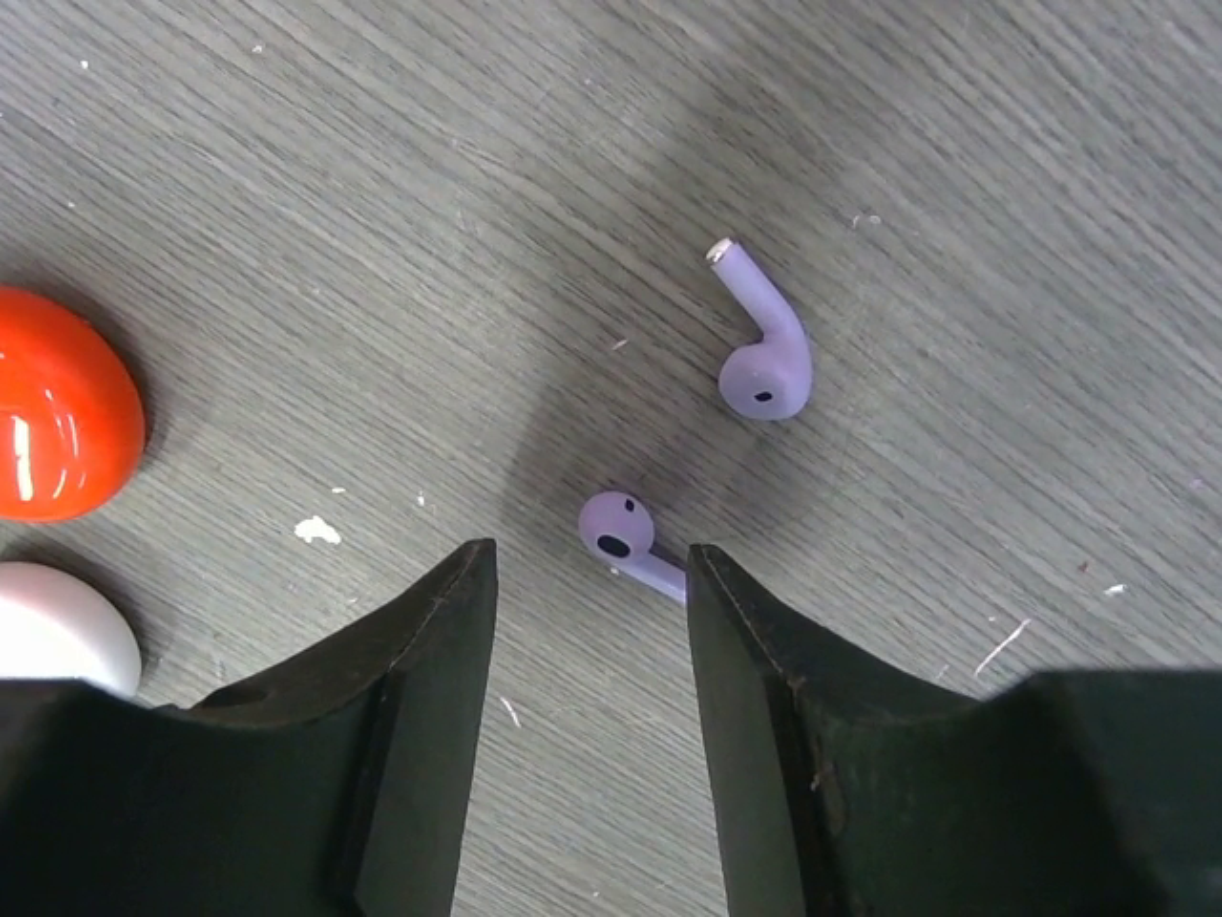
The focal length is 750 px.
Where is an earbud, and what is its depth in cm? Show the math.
Location: (766, 383)
Endpoints: (755, 261), (769, 419)
Size in pixels = sqrt((769 - 755)**2 + (419 - 261)**2) = 159 px
Actual size ~ 2.8 cm
Depth = focal length * actual size / size in pixels = 750 * 2.8 / 159 = 13.2 cm
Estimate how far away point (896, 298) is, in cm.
13.2
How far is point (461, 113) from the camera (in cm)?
12.7
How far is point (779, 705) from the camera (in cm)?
7.2
